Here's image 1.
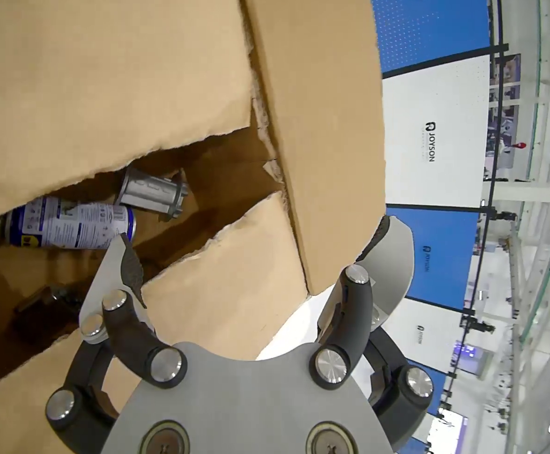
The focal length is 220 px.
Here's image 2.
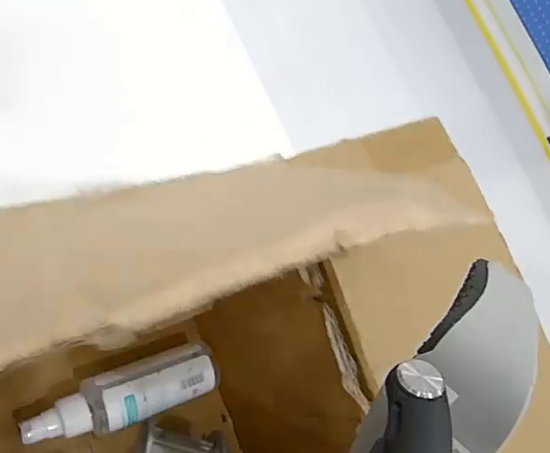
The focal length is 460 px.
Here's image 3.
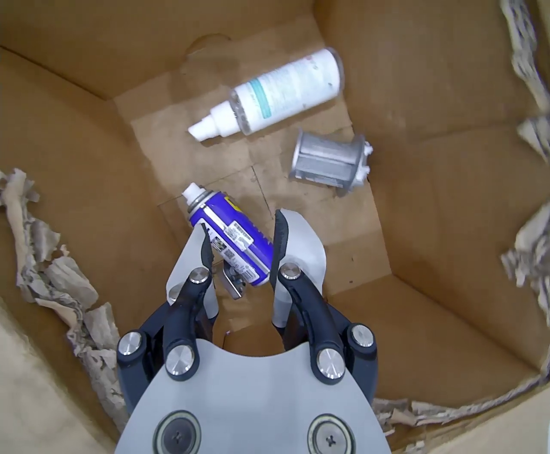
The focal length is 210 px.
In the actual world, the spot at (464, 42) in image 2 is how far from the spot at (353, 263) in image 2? About 2.5 m
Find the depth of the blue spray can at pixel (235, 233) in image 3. About 0.2 m
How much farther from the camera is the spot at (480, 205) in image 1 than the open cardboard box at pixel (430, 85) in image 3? 2.3 m
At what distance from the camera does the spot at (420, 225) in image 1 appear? About 2.8 m
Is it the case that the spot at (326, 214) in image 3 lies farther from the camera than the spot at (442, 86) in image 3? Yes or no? Yes
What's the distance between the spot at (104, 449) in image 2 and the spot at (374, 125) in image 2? About 1.7 m
